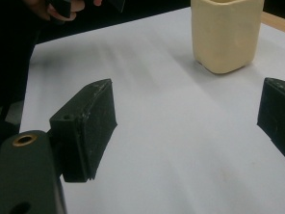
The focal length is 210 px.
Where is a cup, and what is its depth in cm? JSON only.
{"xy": [225, 28], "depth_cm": 27.8}
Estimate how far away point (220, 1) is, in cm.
33.5
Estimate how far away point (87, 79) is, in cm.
36.3
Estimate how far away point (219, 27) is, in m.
0.28
